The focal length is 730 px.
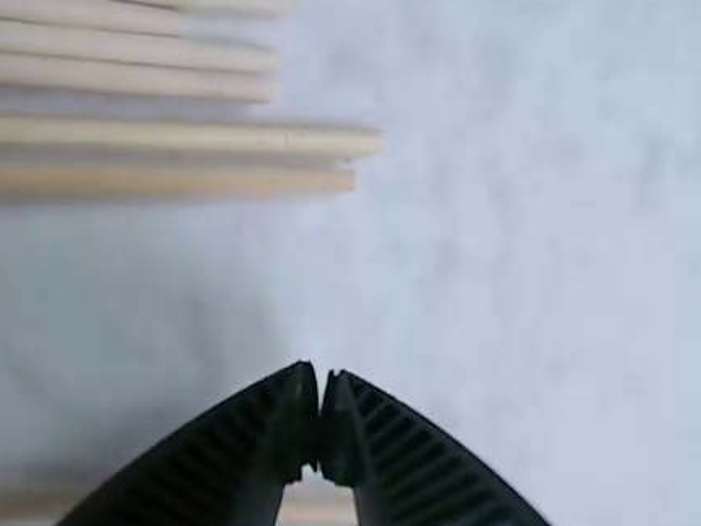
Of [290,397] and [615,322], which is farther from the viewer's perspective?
[615,322]

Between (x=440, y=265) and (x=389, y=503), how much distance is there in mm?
68

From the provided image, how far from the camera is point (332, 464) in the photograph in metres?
0.118

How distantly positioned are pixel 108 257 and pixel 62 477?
0.039 meters

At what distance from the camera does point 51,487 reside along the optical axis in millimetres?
129

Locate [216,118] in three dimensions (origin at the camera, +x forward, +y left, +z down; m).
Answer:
(0.139, 0.025, -0.027)

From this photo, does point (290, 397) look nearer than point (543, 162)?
Yes

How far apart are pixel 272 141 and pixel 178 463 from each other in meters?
0.064

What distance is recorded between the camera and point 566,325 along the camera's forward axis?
0.165m

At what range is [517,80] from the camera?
16.2 centimetres

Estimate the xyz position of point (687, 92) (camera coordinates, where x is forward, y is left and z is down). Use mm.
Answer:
(176, -80, -41)

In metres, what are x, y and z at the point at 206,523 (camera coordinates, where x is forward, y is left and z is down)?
(0.091, 0.018, 0.032)

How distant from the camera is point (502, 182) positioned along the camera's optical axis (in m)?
0.160

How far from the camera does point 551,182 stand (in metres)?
0.164

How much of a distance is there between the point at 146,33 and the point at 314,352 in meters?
0.068

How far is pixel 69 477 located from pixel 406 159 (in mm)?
88

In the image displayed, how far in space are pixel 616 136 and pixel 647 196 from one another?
1.6cm

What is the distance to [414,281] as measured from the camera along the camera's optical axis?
15.3 centimetres

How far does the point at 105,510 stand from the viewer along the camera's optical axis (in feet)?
0.306

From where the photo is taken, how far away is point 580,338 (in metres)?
0.166
